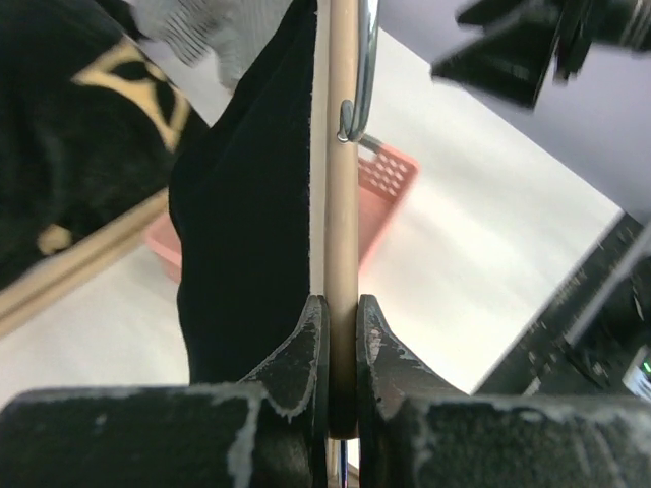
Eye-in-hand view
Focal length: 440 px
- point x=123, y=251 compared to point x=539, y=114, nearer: point x=123, y=251
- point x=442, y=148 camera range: 73.3 cm
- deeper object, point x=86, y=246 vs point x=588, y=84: point x=588, y=84
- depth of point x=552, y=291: 60.2 cm
